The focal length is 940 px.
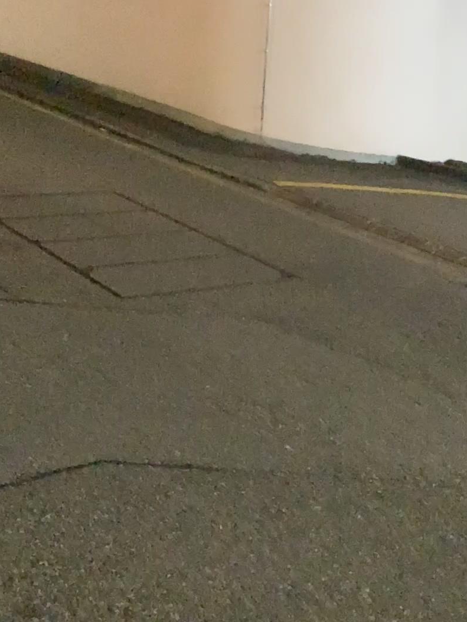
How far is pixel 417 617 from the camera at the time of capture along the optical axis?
251 centimetres

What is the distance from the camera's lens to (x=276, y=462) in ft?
10.8

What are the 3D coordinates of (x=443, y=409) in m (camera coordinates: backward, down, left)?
(-3.90, 0.41, -0.88)

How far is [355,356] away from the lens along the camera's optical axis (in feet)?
14.3

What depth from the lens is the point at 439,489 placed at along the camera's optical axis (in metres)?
3.23

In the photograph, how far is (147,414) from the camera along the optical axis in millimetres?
3577

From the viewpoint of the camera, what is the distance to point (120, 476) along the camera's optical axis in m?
3.11

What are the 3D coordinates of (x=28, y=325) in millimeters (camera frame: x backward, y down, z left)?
(-4324, 70, 942)

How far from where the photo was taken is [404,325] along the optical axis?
487 centimetres

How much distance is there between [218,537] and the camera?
9.20ft

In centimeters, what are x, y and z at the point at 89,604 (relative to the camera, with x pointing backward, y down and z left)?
(-245, 78, 38)

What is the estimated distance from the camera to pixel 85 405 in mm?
3601
